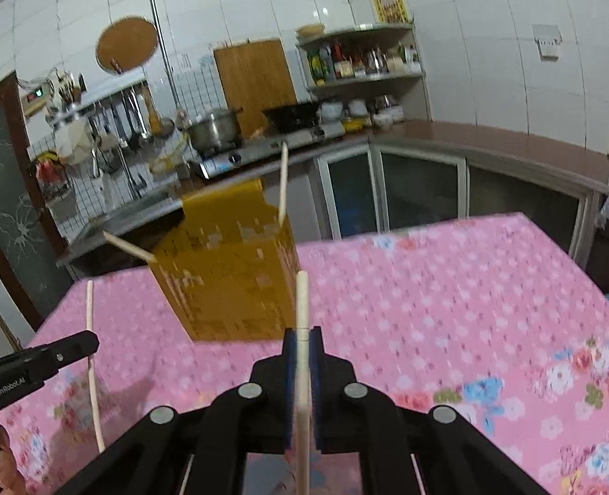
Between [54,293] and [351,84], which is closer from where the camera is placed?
[54,293]

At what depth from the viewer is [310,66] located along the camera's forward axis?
1.586m

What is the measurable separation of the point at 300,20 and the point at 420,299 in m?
1.934

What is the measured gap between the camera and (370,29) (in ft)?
4.133

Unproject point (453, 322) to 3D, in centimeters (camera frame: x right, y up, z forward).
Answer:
(16.7, -8.2, 28.2)

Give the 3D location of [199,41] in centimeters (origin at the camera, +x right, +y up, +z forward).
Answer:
(-59.4, 119.3, 125.2)

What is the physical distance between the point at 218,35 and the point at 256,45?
0.775 ft

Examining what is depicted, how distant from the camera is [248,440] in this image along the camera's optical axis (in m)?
0.061

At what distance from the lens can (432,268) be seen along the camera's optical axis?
14.56 inches

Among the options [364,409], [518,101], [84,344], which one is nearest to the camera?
[364,409]

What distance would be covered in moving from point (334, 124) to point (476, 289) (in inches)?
46.59

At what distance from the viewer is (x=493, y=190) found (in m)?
0.863

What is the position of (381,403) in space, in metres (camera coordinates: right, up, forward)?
(0.021, -0.043, 0.068)

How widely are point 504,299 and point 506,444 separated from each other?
0.611ft

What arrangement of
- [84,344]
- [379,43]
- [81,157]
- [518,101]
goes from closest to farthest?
[84,344]
[518,101]
[81,157]
[379,43]

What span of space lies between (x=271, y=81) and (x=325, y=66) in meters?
0.352

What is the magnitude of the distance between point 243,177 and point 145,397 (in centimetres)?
95.4

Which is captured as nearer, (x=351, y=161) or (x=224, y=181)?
(x=224, y=181)

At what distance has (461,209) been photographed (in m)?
1.003

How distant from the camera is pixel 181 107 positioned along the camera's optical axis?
1.335 metres

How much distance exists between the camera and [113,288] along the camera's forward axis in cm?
51.4

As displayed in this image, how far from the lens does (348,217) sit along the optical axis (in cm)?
145.5

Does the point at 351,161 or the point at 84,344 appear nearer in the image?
the point at 84,344
